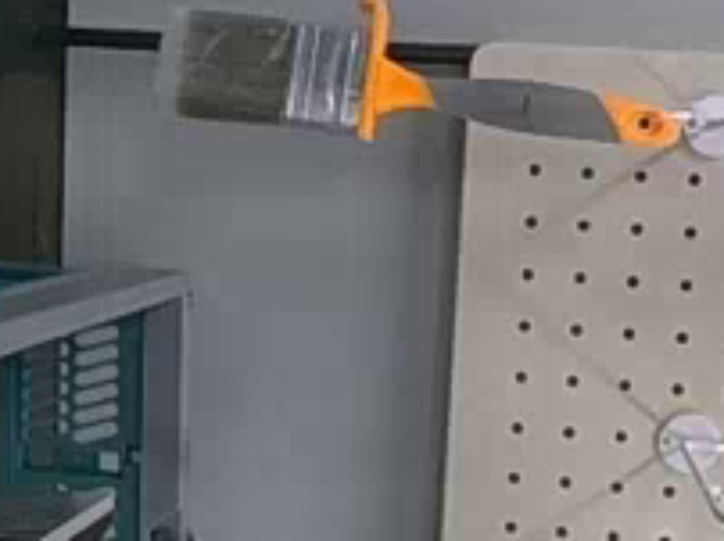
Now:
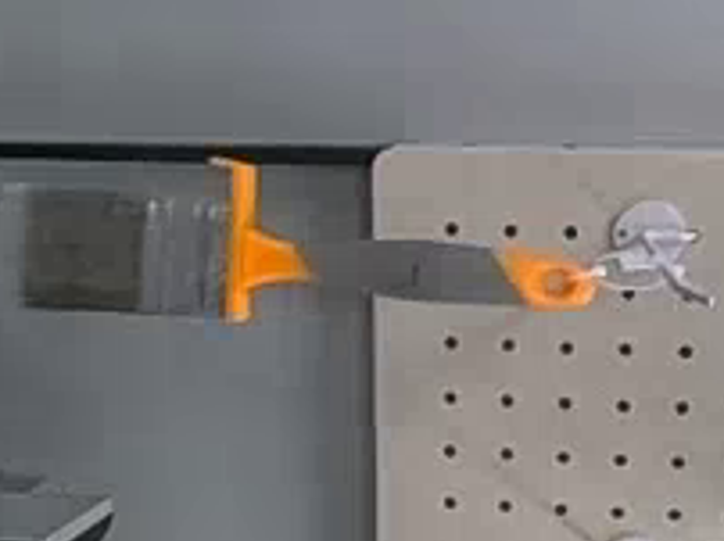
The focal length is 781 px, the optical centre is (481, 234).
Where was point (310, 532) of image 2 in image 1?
[378, 419]
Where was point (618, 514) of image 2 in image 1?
[678, 391]
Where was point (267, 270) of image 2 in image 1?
[397, 95]
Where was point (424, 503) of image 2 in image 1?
[497, 377]
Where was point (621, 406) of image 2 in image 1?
[684, 286]
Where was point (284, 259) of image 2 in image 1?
[413, 86]
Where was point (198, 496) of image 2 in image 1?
[275, 380]
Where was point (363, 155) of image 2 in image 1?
[461, 53]
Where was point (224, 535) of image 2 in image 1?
[295, 421]
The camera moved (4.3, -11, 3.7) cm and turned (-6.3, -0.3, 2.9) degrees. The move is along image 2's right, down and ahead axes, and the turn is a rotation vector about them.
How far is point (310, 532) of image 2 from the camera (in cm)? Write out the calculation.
Same point in image 1: (378, 419)
Lens distortion: small
Corrected for the turn = (378, 419) rotated by (6.3, 0.3, -2.9) degrees = (391, 335)
Parallax in y = 335 − 532 = -197 px
Pixels from centre = 335 − 234 = 101 px
Depth = (focal length × move down − pixels from centre × move ahead) ÷ parallax = (781 × (-11) − 101 × 3.7) ÷ (-197) = (-8591 − 373.7) ÷ (-197) = -8964.7 ÷ (-197) = 45.5 cm
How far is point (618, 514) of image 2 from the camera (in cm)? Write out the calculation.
Same point in image 1: (678, 391)
Lens distortion: small
Corrected for the turn = (678, 391) rotated by (6.3, 0.3, -2.9) degrees = (685, 293)
Parallax in y = 293 − 514 = -221 px
Pixels from centre = 293 − 234 = 59 px
Depth = (focal length × move down − pixels from centre × move ahead) ÷ parallax = (781 × (-11) − 59 × 3.7) ÷ (-221) = (-8591 − 218.3) ÷ (-221) = -8809.3 ÷ (-221) = 39.9 cm
